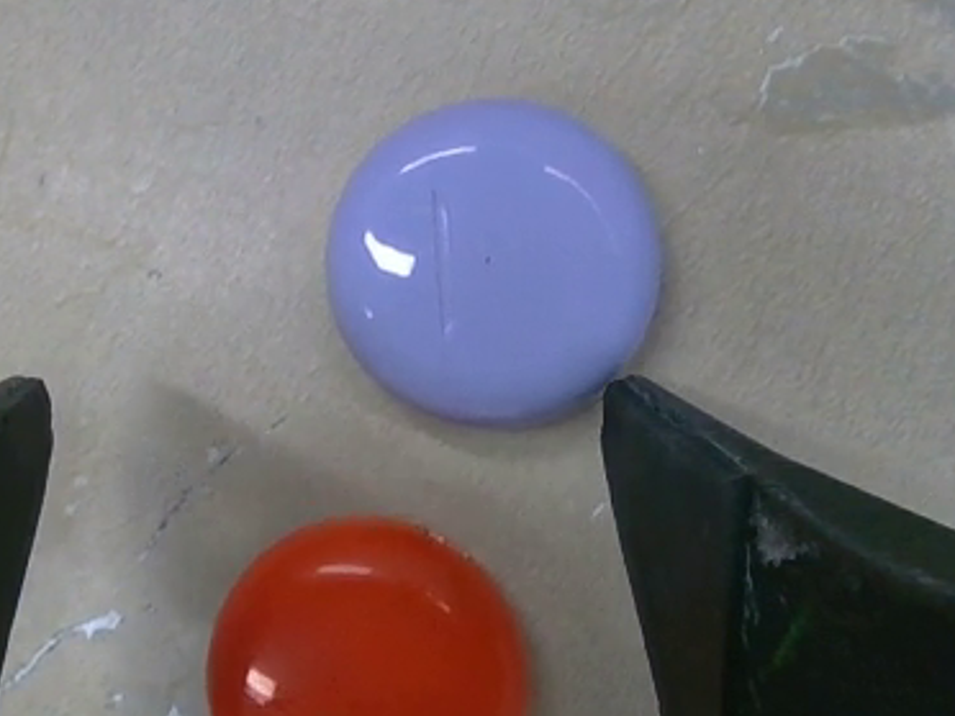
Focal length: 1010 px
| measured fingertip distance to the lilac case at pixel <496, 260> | 0.03 m. |
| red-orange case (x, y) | <368, 681> |
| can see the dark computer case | No. |
